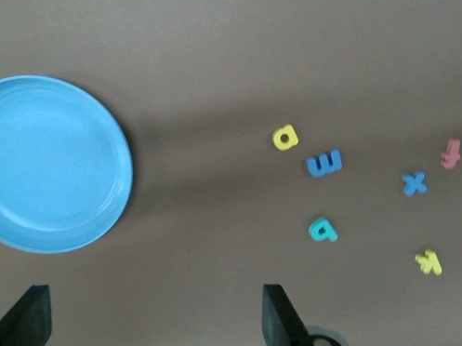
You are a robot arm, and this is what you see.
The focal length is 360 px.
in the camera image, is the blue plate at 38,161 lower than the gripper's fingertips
no
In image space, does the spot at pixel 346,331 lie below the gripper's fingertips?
yes
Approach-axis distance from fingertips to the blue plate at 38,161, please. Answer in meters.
0.239 meters
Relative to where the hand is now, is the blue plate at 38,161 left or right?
left
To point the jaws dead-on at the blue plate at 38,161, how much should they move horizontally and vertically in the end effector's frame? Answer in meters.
0.148 meters to the left, then 0.036 meters up
